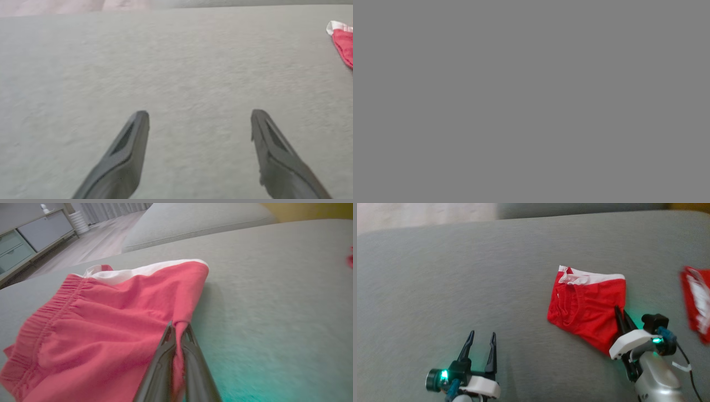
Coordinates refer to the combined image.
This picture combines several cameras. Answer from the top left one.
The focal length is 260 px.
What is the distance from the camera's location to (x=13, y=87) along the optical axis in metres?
0.212

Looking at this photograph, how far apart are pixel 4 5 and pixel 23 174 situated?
5.353ft

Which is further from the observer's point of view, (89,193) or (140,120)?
(140,120)

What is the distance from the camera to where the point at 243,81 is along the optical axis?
20.8 cm

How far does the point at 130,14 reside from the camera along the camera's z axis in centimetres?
34.1

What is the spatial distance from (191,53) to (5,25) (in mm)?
236

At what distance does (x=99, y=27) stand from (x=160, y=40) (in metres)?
0.081

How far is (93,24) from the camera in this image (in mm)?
312

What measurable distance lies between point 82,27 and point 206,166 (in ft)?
0.760

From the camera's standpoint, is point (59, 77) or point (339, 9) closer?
point (59, 77)

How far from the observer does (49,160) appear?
0.513 ft

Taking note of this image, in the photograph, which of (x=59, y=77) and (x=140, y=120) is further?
(x=59, y=77)

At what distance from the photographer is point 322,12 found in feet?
1.124

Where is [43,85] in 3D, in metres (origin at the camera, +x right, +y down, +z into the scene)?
(-0.104, -0.011, 0.211)

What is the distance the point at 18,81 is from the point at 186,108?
14.0cm

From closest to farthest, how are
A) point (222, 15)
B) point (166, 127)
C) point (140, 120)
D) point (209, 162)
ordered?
point (140, 120) < point (209, 162) < point (166, 127) < point (222, 15)

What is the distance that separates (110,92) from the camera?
0.202 meters

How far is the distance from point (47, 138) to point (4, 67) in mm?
109

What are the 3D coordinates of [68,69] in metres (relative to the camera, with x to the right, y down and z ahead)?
(-0.092, -0.025, 0.229)

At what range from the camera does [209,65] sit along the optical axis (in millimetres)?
228

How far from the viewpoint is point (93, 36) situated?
11.08 inches

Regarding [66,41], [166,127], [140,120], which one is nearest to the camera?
[140,120]

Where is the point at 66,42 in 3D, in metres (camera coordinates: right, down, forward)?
(-0.111, -0.058, 0.272)
